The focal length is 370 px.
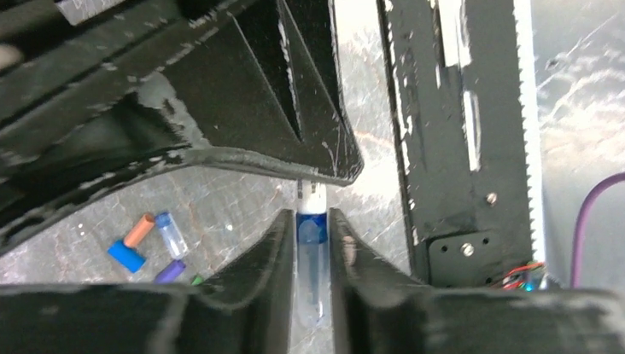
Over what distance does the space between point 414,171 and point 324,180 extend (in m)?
0.23

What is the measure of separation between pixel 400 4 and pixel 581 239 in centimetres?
28.5

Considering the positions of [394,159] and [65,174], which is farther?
[394,159]

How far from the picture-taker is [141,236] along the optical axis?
12.91 inches

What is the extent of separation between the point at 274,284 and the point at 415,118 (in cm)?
28.0

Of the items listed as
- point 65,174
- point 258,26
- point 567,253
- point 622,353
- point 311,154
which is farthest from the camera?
point 567,253

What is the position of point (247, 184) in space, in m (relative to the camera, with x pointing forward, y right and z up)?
(0.332, -0.058, -0.007)

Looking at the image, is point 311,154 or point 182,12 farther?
point 311,154

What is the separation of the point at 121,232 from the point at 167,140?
30.4cm

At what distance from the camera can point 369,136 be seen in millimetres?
331

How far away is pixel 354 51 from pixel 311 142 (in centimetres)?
22.7

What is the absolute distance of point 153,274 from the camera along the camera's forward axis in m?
0.34

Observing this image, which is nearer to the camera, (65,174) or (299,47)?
(65,174)

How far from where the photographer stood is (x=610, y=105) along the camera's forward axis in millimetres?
335

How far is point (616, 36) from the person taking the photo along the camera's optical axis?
1.065 feet

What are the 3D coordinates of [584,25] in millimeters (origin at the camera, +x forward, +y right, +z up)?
(322, 243, 136)

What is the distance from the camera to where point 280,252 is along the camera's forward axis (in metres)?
0.10

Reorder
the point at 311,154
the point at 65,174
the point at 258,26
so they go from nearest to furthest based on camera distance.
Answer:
the point at 65,174
the point at 258,26
the point at 311,154

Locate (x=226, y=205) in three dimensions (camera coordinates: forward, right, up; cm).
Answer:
(33.4, -7.7, -2.5)

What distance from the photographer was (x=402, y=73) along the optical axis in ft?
1.06

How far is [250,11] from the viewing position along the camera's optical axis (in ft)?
0.29

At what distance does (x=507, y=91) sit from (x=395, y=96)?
0.334 ft

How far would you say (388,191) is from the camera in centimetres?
34.1
